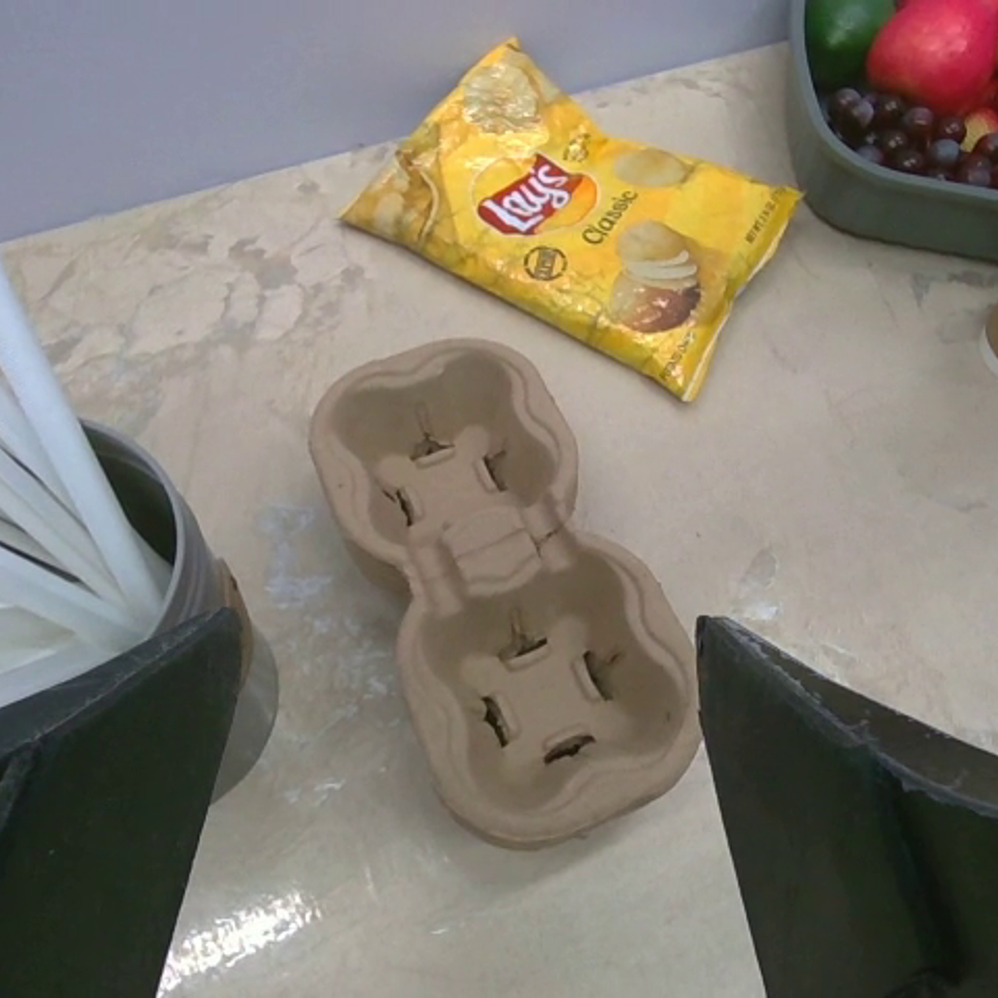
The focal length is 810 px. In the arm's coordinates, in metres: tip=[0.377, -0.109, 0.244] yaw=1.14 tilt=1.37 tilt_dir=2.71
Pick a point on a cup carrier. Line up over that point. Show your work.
Cup carrier: at (497, 583)
Going straight down, the gripper lands at: (466, 799)
Error right in the image ≈ 0.011 m
Error up in the image ≈ 0.081 m
Image right, in the arm's axes = (cos(yaw), sin(yaw)) = (cos(1.14), sin(1.14)) = (0.418, 0.909)
Image up, in the arm's axes = (-sin(yaw), cos(yaw)) = (-0.909, 0.418)
Move = error right × image right + error up × image up = 0.011 × (0.418, 0.909) + 0.081 × (-0.909, 0.418) = (-0.069, 0.044) m
Target = tip + move = (0.377, -0.109) + (-0.069, 0.044) = (0.308, -0.065) m
Distance to move = √((-0.069)² + 0.044²) = 0.082 m
Lined up before the move (within 0.02 m)? 0.082 ≥ 0.02, so no
